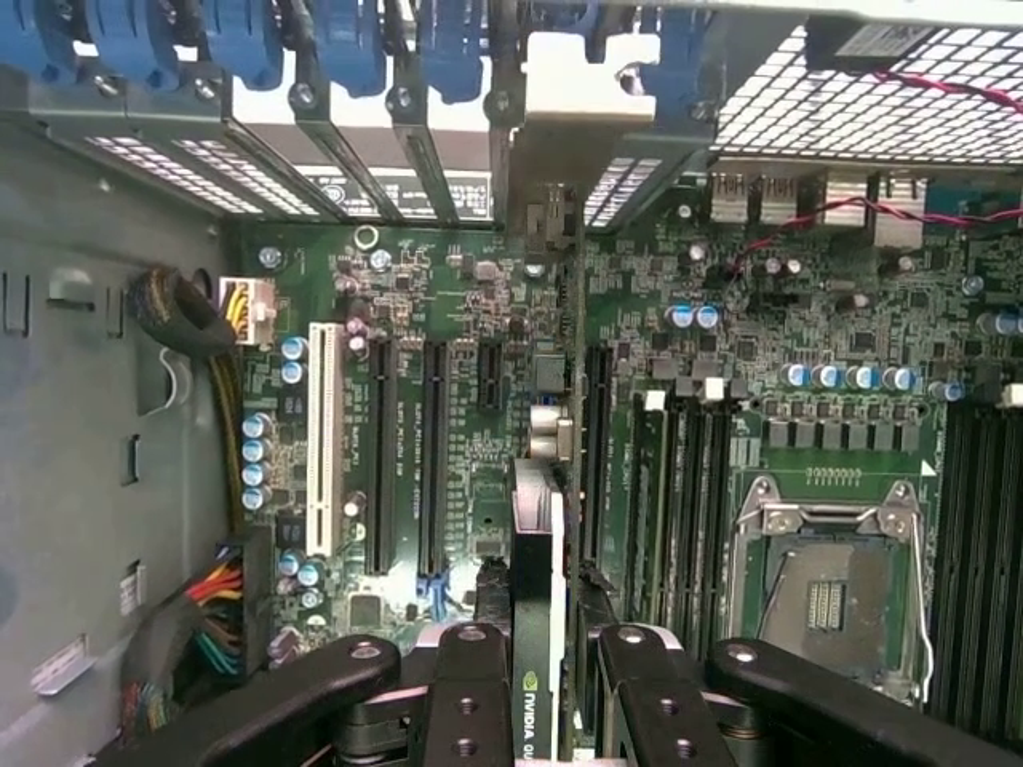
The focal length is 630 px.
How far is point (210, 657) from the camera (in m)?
0.21
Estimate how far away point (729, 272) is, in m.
0.22
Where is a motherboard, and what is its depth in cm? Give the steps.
Position in the image: (772, 384)
Edge pixels: (247, 424), (941, 464)
Apparent size = √((941 − 247)² + (464 − 424)²) = 695 px
Physical size ≈ 26.9 cm
Depth = focal length × physical size / apparent size = 630 × 26.9 / 695 = 24.4 cm
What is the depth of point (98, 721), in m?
0.17
